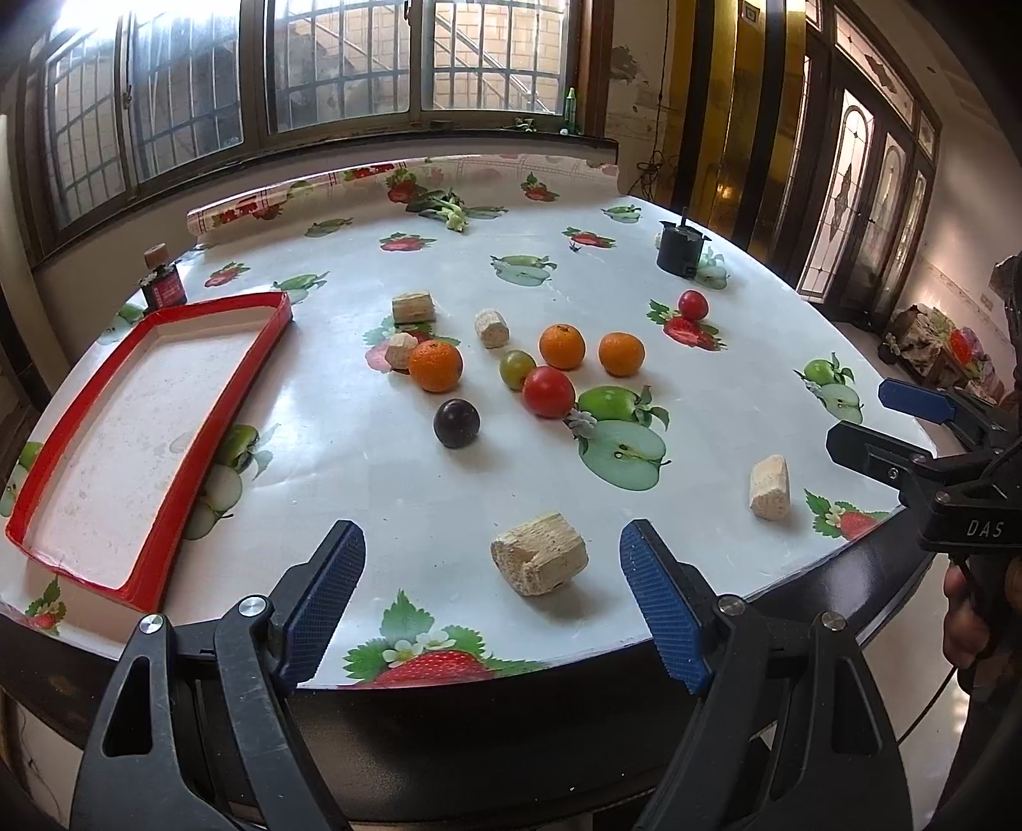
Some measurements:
Sorting items by how far they are from the camera, closest first, does the red tomato at 548,392 come after the black cup? Answer: no
If the camera were focused on the greenish tomato at 516,368, would switching to the black cup mean focusing nearer? Answer: no
Turn this picture upside down. Is the small dark bottle at 163,285 then on the right or left of the black cup? Answer: right
Suppose each object is pasted where the other one was. Is the dark plum now to the left or right of the small dark bottle at 163,285? Answer: left
Suppose someone rolled the black cup directly at the dark plum. Would it head toward the right or left of the photo? Answer: left
Would the small dark bottle at 163,285 need a longer hook than the dark plum to pull it in to the camera? Answer: yes
